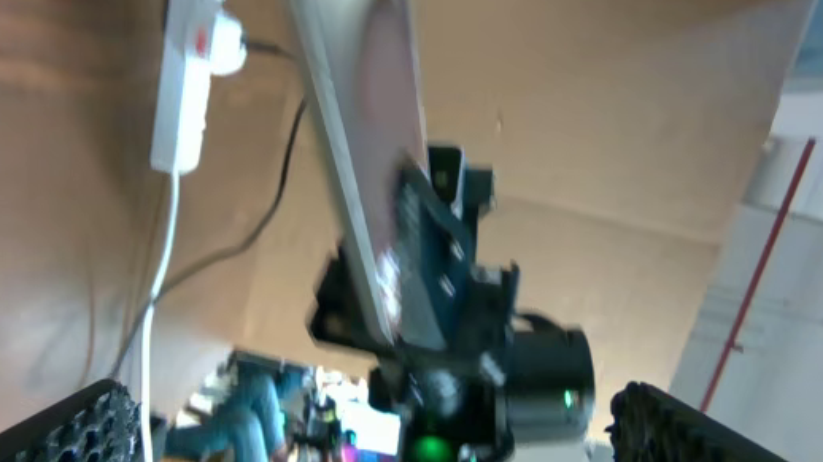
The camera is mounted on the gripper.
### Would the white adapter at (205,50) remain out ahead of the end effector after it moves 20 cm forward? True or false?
True

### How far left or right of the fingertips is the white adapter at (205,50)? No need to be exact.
Left 15 cm

